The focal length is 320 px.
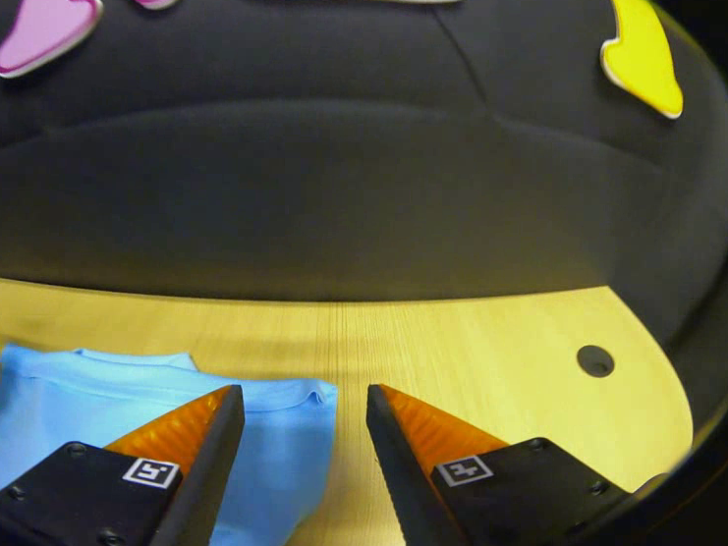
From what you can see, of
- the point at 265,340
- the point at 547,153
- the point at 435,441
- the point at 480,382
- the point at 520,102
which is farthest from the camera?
the point at 265,340

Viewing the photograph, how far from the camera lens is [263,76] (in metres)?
0.149

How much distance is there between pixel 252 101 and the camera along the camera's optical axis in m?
0.161

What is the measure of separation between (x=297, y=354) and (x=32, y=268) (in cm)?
39.9

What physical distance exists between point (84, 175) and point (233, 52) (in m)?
0.170

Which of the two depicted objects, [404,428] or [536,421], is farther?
[536,421]

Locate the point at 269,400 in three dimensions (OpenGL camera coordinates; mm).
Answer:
(-71, -119, -229)

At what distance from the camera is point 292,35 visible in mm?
131

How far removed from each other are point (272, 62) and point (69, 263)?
0.346m

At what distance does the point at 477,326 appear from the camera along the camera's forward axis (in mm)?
317

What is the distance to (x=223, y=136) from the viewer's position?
0.576 feet

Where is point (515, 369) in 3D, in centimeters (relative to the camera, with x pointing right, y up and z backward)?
(15.0, -10.6, -26.9)

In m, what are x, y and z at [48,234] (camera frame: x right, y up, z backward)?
(-0.332, 0.041, -0.207)

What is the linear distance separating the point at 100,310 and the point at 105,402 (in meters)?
0.166

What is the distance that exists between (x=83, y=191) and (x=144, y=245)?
0.088 m

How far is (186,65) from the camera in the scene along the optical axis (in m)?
0.130

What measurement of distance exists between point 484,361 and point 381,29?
1.017 feet

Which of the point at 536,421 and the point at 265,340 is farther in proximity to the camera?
the point at 265,340

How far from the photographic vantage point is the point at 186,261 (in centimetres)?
27.1

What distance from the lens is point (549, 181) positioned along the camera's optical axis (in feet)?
0.748

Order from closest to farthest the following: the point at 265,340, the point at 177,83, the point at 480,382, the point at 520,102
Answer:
the point at 177,83 → the point at 520,102 → the point at 480,382 → the point at 265,340

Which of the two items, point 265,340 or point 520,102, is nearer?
point 520,102

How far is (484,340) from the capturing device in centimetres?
30.1
